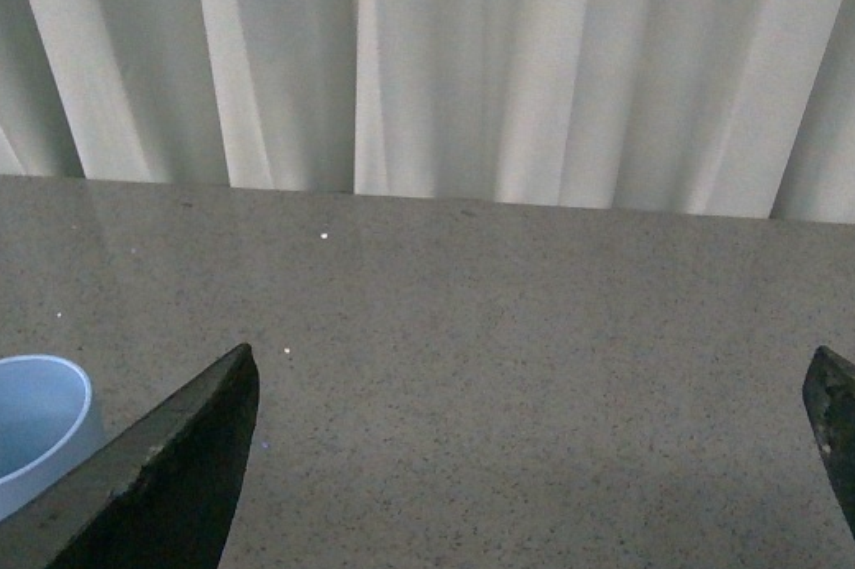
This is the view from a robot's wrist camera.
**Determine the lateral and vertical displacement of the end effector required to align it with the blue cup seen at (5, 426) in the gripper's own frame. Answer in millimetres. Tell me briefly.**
Move 246 millimetres to the left and 186 millimetres down.

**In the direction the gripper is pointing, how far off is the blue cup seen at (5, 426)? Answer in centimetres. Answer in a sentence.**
The forward distance from the fingertips along the approach axis to the blue cup seen at (5, 426) is 16.3 centimetres.

